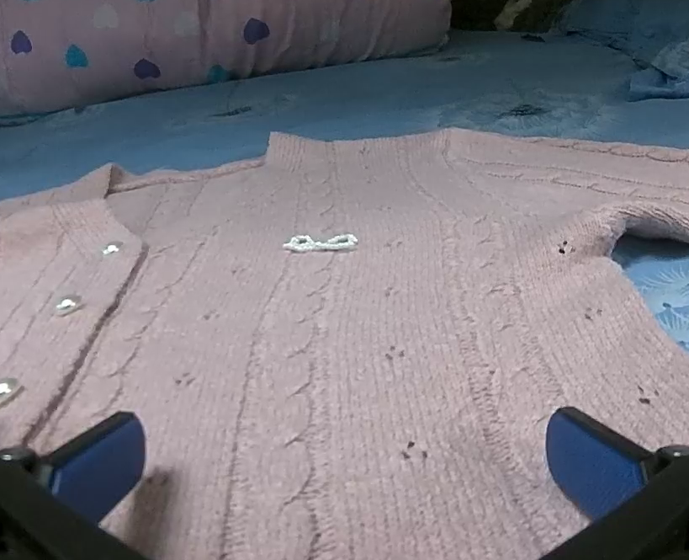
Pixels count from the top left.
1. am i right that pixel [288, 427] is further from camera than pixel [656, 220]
No
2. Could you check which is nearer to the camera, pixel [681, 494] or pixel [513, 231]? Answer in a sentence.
Between pixel [513, 231] and pixel [681, 494], the nearer to the camera turns out to be pixel [681, 494].
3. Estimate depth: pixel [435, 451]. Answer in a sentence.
Pixel [435, 451] appears at a camera distance of 15.8 centimeters.
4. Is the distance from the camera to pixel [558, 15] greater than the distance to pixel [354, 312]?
Yes
